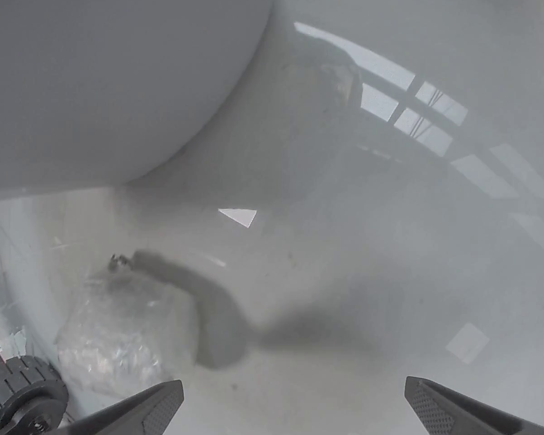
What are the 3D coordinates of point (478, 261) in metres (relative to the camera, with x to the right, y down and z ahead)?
(0.094, 0.016, 0.082)

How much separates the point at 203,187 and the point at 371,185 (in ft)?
0.25

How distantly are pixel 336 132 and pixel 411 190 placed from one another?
0.130ft

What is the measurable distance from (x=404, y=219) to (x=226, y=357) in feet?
0.39

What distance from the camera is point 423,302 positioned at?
89 mm

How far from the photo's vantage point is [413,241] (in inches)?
3.56

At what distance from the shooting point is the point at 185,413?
5.30 inches

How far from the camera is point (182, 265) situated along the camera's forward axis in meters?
0.12

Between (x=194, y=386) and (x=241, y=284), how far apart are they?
90 mm

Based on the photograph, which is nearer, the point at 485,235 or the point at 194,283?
the point at 485,235

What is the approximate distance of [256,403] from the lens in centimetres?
11.7

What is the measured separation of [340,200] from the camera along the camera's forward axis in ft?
0.32

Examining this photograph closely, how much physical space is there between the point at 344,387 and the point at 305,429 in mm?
48

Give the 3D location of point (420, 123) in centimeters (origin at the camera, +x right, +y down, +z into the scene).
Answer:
(6.1, -4.2, 8.7)

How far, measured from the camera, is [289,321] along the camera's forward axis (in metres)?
0.11

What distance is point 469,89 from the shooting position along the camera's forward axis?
0.08 meters

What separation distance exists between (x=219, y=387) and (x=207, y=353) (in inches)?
1.07

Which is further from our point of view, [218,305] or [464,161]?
[218,305]

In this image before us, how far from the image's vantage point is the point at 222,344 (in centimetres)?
11.9

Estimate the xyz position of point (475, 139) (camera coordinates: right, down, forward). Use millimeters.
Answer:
(86, -38, 81)

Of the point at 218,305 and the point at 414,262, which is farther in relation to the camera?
the point at 218,305
